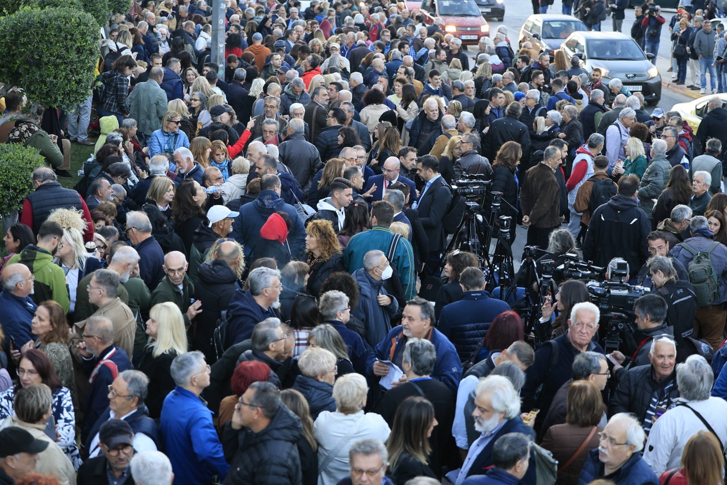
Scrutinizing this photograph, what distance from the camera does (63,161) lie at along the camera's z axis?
85.4 ft

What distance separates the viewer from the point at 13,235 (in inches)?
597

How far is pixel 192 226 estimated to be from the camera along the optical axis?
17219 mm

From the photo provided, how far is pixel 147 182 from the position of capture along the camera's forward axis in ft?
61.9

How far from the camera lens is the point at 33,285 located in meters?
14.0

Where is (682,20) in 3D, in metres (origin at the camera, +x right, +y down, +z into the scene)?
(8.55, -5.93, 46.25)

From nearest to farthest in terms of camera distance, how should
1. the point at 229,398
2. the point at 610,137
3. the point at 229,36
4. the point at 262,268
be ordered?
the point at 229,398
the point at 262,268
the point at 610,137
the point at 229,36

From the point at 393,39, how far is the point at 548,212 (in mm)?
21268

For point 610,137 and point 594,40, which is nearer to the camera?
point 610,137

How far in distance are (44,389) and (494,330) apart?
12.2 ft

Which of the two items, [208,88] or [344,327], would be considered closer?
[344,327]

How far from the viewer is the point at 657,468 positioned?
1107cm

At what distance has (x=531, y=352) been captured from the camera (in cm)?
1187

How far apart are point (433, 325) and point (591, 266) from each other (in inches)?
78.5

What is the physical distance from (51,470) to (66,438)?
4.23 feet

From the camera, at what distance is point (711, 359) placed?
50.3 ft

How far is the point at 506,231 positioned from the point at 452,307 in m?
4.63

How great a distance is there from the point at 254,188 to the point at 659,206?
562 cm

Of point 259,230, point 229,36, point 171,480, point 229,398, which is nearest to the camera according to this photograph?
point 171,480

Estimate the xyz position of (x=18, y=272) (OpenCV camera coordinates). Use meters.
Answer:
(-2.64, 0.23, 13.22)

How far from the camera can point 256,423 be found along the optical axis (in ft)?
32.5

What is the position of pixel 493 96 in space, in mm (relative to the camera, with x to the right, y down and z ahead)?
(2129, -2384, 28219)

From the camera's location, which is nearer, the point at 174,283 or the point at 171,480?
the point at 171,480
